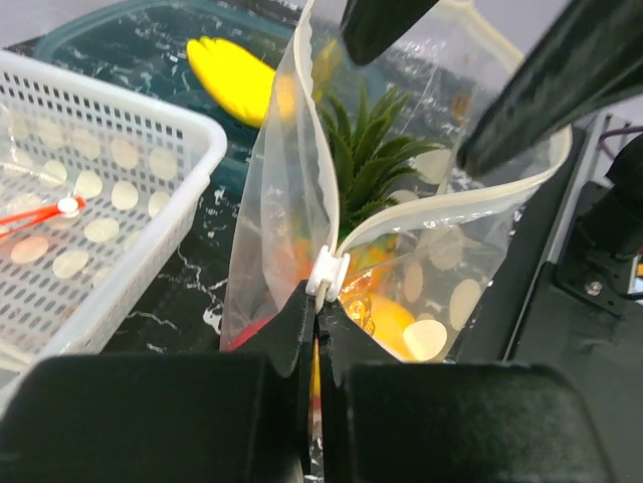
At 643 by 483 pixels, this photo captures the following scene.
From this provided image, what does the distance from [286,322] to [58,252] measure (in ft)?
1.09

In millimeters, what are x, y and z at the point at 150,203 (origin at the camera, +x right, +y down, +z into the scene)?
(-168, -40, 380)

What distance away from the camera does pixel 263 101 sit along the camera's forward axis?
0.45 metres

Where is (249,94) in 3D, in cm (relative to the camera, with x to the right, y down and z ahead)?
(-8.5, -17.4, 45.1)

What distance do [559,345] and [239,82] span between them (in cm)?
43.7

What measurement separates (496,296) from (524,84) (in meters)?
0.36

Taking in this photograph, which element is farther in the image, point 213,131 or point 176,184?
point 176,184

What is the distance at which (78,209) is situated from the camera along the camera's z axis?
0.36m

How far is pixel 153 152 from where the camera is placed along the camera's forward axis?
357 mm

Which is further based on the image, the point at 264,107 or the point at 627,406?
the point at 264,107

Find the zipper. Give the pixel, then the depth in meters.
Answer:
(432, 211), 0.136 meters

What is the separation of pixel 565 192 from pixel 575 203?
0.083ft

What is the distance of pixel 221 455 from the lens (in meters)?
0.04

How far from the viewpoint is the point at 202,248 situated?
0.38 metres

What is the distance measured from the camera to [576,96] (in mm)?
73

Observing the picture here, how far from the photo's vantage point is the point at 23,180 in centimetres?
38.7

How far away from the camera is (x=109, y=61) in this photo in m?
0.55

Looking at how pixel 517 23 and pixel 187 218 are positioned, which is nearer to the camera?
pixel 187 218
